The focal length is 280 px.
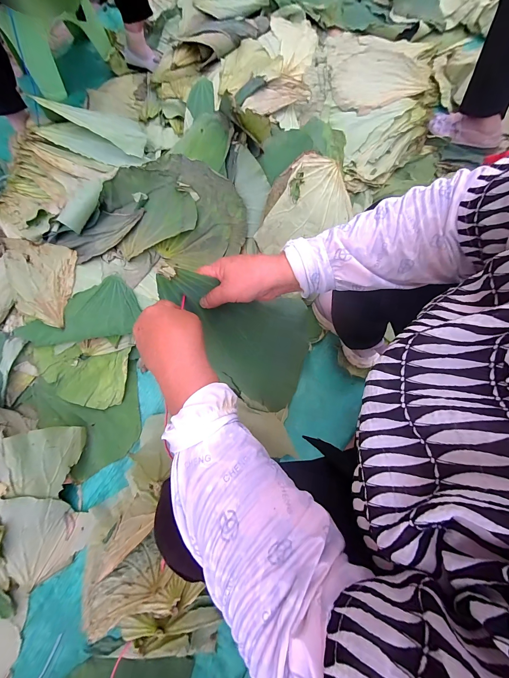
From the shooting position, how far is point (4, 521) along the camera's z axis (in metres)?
0.573

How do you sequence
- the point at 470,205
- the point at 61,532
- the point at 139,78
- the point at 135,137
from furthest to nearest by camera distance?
the point at 139,78
the point at 135,137
the point at 61,532
the point at 470,205

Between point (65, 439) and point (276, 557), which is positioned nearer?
point (276, 557)

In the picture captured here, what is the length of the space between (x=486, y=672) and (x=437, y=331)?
15.4cm

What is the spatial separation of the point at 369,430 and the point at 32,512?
29.06 inches

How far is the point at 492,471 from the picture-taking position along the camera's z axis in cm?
14.5

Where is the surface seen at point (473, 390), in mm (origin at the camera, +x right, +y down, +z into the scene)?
(135, 32, 176)

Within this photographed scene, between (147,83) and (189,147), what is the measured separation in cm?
67.1

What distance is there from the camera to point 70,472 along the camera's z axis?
0.636 meters

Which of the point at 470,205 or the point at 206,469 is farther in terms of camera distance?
the point at 470,205

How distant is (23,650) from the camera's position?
1.852 feet

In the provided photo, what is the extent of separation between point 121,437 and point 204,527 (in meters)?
0.594

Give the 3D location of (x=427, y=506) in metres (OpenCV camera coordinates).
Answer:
(0.087, 0.085, 0.142)

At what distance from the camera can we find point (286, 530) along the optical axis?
19.4cm

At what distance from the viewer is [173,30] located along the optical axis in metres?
1.160

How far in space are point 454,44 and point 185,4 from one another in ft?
3.514

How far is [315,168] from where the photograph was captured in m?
0.720

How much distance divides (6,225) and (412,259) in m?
1.065

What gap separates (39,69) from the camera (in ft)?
3.463

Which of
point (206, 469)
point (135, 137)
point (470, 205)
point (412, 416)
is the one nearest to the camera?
point (412, 416)

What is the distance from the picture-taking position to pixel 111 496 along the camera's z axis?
0.652 meters

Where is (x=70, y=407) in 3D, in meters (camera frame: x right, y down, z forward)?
(-0.452, 0.169, 0.687)

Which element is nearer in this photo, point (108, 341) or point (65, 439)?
point (65, 439)
